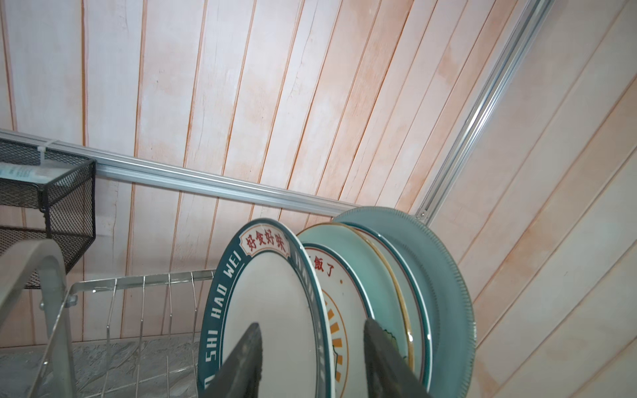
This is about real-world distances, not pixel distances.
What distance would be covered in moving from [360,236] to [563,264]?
0.50m

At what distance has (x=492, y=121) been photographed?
0.56 m

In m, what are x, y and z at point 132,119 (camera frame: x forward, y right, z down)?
(0.365, -0.295, -0.132)

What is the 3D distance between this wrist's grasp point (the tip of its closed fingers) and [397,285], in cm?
9.9

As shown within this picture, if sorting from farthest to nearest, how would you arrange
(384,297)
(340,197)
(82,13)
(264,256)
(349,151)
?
1. (340,197)
2. (349,151)
3. (82,13)
4. (264,256)
5. (384,297)

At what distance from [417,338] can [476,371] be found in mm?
538

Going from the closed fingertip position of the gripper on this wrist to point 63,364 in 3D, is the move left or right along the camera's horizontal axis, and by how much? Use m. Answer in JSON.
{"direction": "left", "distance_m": 0.245}

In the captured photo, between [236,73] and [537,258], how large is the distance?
683 millimetres

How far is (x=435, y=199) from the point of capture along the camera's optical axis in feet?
2.10

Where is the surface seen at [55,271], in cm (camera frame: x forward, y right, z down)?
(17.5, -20.3, 4.9)

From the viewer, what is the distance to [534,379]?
0.43 meters

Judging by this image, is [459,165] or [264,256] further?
[459,165]

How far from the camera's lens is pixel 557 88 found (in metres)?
0.47

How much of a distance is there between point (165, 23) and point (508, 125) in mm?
721

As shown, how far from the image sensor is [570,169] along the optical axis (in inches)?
17.24

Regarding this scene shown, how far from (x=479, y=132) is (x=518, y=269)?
318 millimetres

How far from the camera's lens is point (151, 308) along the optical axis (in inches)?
19.80

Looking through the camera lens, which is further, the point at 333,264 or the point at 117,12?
the point at 117,12

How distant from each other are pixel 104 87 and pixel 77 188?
0.15 metres

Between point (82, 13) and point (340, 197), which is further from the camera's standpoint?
point (340, 197)

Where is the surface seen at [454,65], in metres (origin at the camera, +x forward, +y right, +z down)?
(0.515, 0.329, -0.303)

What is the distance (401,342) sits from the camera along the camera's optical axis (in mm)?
162

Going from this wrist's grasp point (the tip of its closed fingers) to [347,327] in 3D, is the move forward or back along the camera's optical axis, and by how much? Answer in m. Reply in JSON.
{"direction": "forward", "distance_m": 0.093}

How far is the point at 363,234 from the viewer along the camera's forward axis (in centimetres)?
20.6

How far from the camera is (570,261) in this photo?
42.1 cm

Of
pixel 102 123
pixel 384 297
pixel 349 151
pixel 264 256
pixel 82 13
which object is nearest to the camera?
pixel 384 297

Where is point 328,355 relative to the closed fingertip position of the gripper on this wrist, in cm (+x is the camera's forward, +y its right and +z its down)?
(2.3, 1.0, 2.3)
